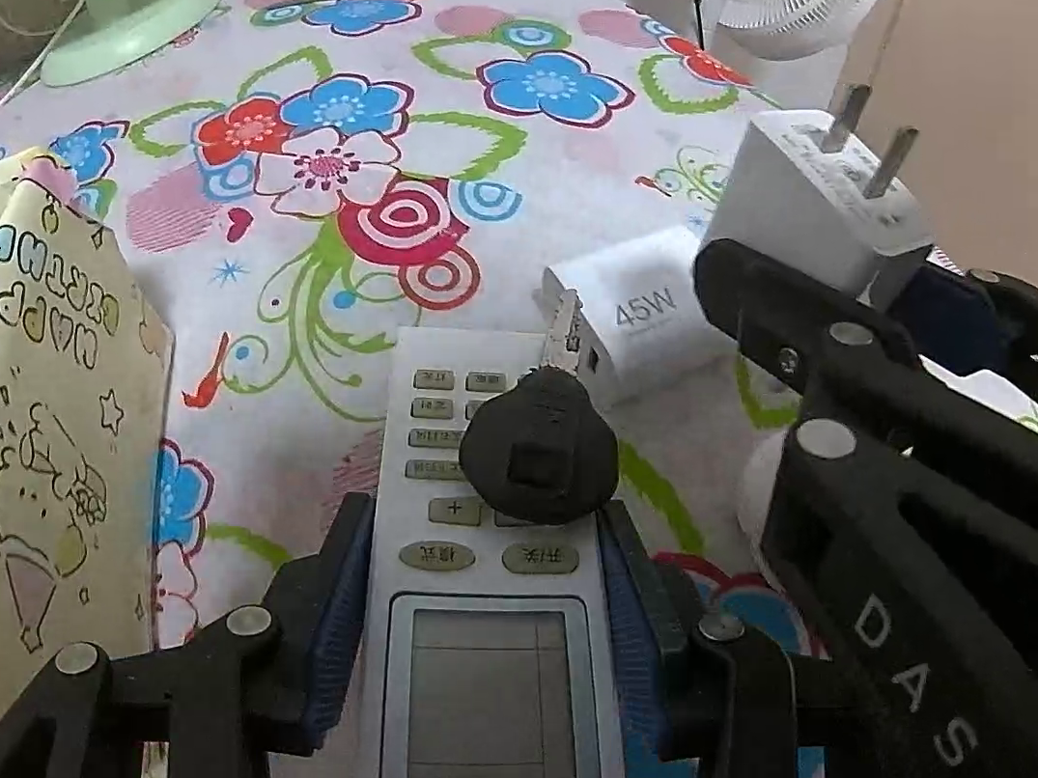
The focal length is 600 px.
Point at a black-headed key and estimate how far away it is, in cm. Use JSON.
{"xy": [539, 456], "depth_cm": 10.6}
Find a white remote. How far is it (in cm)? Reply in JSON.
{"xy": [490, 738], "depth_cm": 8.1}
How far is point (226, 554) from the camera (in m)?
0.16
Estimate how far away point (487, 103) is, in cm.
28.4
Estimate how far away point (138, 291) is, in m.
0.17
